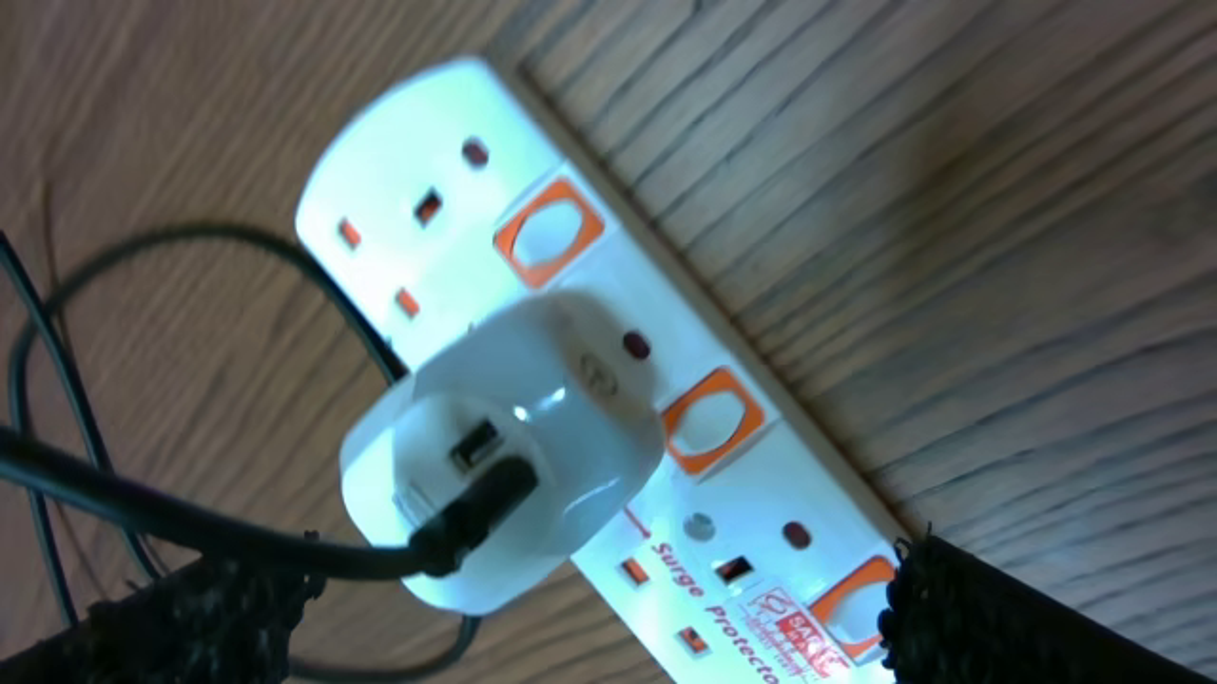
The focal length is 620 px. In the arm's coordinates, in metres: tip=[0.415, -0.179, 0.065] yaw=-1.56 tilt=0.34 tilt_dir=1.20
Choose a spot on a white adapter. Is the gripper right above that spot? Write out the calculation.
White adapter: at (506, 447)
Going straight down, the gripper lands at: (639, 493)
Offset right in the picture: about -0.023 m
Offset up in the picture: about 0.010 m
Picture right, in the arm's axes = (cos(yaw), sin(yaw)) = (cos(-1.56), sin(-1.56)) = (0.011, -1.000)
Picture up, in the arm's axes = (-sin(yaw), cos(yaw)) = (1.000, 0.011)
Move = offset right * picture right + offset up * picture up = -0.023 * (0.011, -1.000) + 0.010 * (1.000, 0.011) = (0.010, 0.023) m
Goal = tip + move = (0.415, -0.179) + (0.010, 0.023) = (0.425, -0.156) m
Length of the move = sqrt(0.010^2 + 0.023^2) = 0.025 m
Lined up (within 0.02 m)? 0.025 >= 0.02, so no
